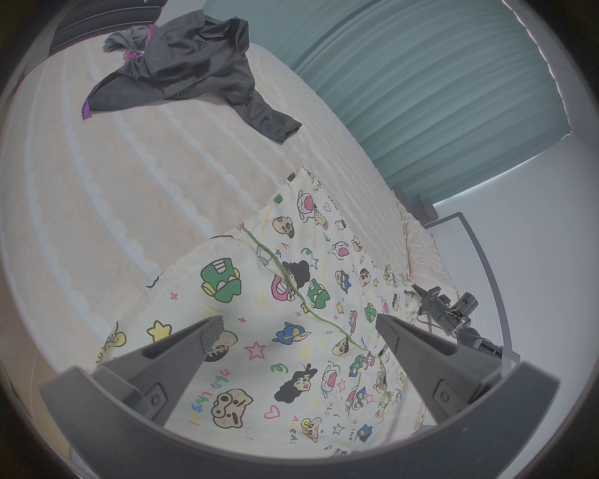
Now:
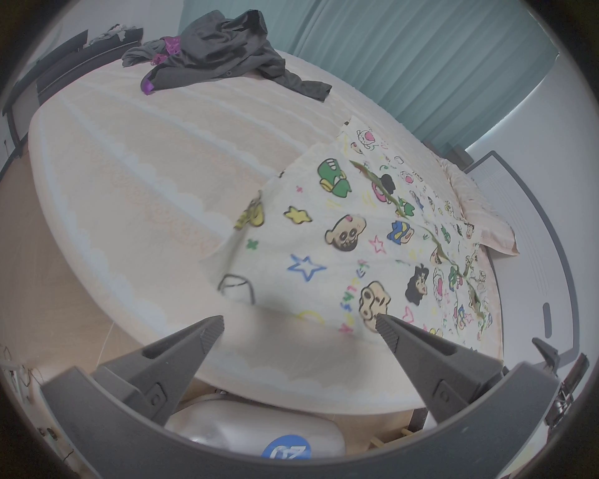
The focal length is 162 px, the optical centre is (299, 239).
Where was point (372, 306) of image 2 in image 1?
[227, 407]
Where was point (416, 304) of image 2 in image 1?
[288, 402]
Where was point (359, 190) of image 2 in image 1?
[252, 291]
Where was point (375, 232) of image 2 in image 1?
[256, 338]
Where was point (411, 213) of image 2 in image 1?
[322, 305]
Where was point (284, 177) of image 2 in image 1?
[157, 286]
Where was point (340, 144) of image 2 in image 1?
[258, 221]
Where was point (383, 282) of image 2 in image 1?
[247, 388]
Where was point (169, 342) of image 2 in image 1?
on the gripper
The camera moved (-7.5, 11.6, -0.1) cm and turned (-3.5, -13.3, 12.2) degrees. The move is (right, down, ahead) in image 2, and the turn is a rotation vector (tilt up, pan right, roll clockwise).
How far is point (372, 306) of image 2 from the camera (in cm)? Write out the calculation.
In image 1: (227, 407)
Lens distortion: too large to triangulate
Depth by eye ≈ 13.4 cm
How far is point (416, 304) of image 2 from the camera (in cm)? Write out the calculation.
In image 1: (288, 402)
Lens distortion: too large to triangulate
Depth by eye ≈ 16.0 cm
